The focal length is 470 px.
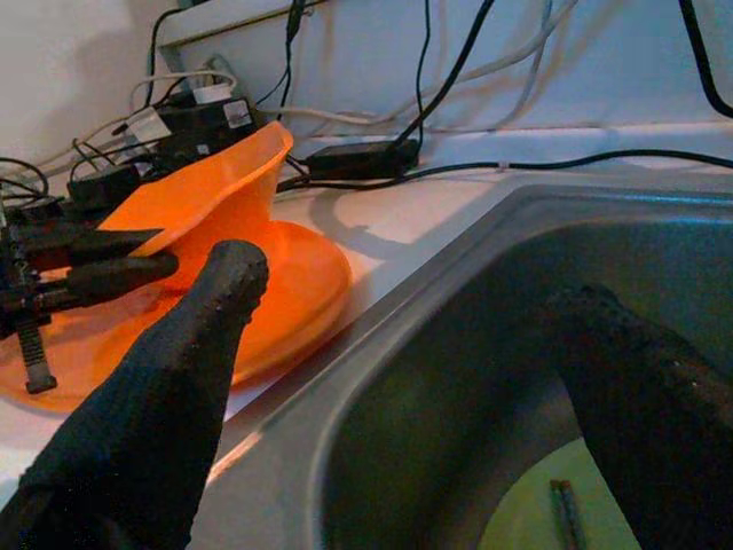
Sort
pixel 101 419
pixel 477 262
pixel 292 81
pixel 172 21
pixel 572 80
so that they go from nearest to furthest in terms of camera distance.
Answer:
1. pixel 101 419
2. pixel 477 262
3. pixel 572 80
4. pixel 292 81
5. pixel 172 21

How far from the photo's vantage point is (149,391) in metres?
0.062

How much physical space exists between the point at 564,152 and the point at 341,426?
35.6cm

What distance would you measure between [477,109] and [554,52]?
9.5 centimetres

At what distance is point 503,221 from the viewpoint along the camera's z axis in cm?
37.5

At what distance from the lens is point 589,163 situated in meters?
0.432

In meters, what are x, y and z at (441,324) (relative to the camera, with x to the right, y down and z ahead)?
(0.048, 0.035, 0.293)

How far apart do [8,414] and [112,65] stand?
0.643m

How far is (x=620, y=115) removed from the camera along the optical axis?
410mm

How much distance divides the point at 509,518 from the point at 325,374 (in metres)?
0.187

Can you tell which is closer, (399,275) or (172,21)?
(399,275)

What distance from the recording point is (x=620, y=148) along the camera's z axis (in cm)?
41.3

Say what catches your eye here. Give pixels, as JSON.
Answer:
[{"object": "orange bowl", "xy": [217, 188]}]

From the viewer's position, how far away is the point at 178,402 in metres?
0.065

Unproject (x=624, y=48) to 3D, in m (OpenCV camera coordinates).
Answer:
(0.214, -0.184, 0.379)

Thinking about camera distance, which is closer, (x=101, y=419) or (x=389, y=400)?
(x=101, y=419)

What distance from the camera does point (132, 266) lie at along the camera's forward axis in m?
0.264

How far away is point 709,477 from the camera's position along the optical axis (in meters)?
0.060
